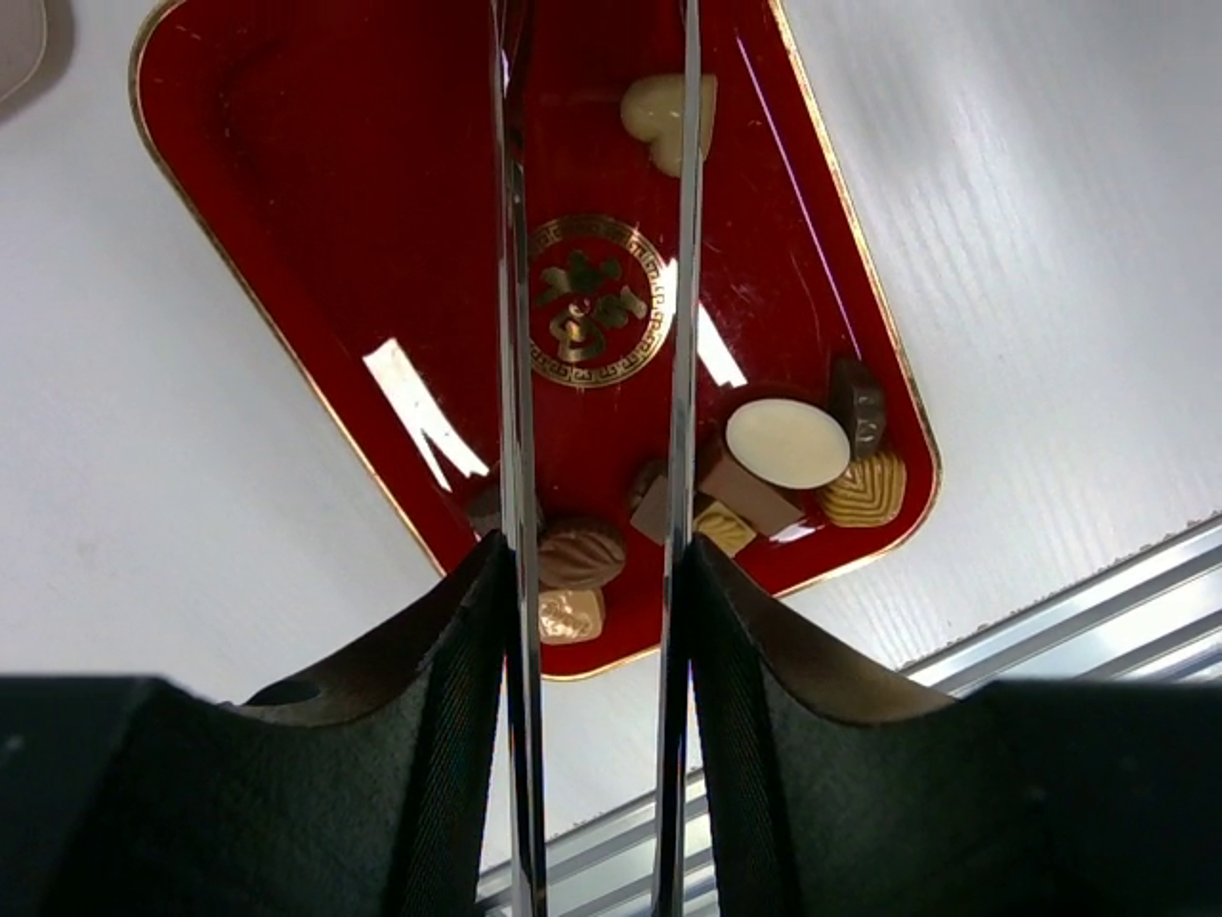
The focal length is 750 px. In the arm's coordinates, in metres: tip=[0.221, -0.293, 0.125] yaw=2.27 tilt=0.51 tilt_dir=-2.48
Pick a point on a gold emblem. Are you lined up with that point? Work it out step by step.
Gold emblem: pixel (600, 304)
Where the gripper would land: (592, 401)
Error right in the picture ≈ 0.004 m
Error up in the picture ≈ 0.032 m
Picture right, in the arm's axes = (cos(yaw), sin(yaw)) = (cos(2.27), sin(2.27)) = (-0.644, 0.765)
Picture up, in the arm's axes = (-sin(yaw), cos(yaw)) = (-0.765, -0.644)
Move = error right * picture right + error up * picture up = 0.004 * (-0.644, 0.765) + 0.032 * (-0.765, -0.644) = (-0.027, -0.018) m
Goal = tip + move = (0.221, -0.293) + (-0.027, -0.018) = (0.194, -0.311) m
Distance to move = sqrt((-0.027)^2 + (-0.018)^2) = 0.032 m
Lined up (within 0.02 m)? 0.032 >= 0.02, so no
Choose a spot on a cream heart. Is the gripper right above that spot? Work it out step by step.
Cream heart: pixel (652, 109)
Where the gripper would land: (592, 401)
Error right in the picture ≈ 0.017 m
Error up in the picture ≈ 0.087 m
Picture right, in the arm's axes = (cos(yaw), sin(yaw)) = (cos(2.27), sin(2.27)) = (-0.644, 0.765)
Picture up, in the arm's axes = (-sin(yaw), cos(yaw)) = (-0.765, -0.644)
Move = error right * picture right + error up * picture up = 0.017 * (-0.644, 0.765) + 0.087 * (-0.765, -0.644) = (-0.078, -0.043) m
Goal = tip + move = (0.221, -0.293) + (-0.078, -0.043) = (0.143, -0.336) m
Distance to move = sqrt((-0.078)^2 + (-0.043)^2) = 0.089 m
Lined up (within 0.02 m)? 0.089 >= 0.02, so no
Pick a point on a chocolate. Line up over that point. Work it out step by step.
Chocolate: pixel (854, 402)
Where the gripper would land: (592, 401)
Error right in the picture ≈ 0.082 m
Error up in the picture ≈ 0.004 m
Picture right, in the arm's axes = (cos(yaw), sin(yaw)) = (cos(2.27), sin(2.27)) = (-0.644, 0.765)
Picture up, in the arm's axes = (-sin(yaw), cos(yaw)) = (-0.765, -0.644)
Move = error right * picture right + error up * picture up = 0.082 * (-0.644, 0.765) + 0.004 * (-0.765, -0.644) = (-0.056, 0.060) m
Goal = tip + move = (0.221, -0.293) + (-0.056, 0.060) = (0.165, -0.233) m
Distance to move = sqrt((-0.056)^2 + 0.060^2) = 0.082 m
Lined up before moving (within 0.02 m)? 0.082 >= 0.02, so no
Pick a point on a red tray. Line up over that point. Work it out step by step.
Red tray: pixel (319, 128)
Where the gripper would land: (592, 401)
Error right in the picture ≈ -0.079 m
Error up in the picture ≈ 0.083 m
Picture right, in the arm's axes = (cos(yaw), sin(yaw)) = (cos(2.27), sin(2.27)) = (-0.644, 0.765)
Picture up, in the arm's axes = (-sin(yaw), cos(yaw)) = (-0.765, -0.644)
Move = error right * picture right + error up * picture up = -0.079 * (-0.644, 0.765) + 0.083 * (-0.765, -0.644) = (-0.013, -0.114) m
Goal = tip + move = (0.221, -0.293) + (-0.013, -0.114) = (0.208, -0.407) m
Distance to move = sqrt((-0.013)^2 + (-0.114)^2) = 0.115 m
Lined up before moving (within 0.02 m)? 0.115 >= 0.02, so no
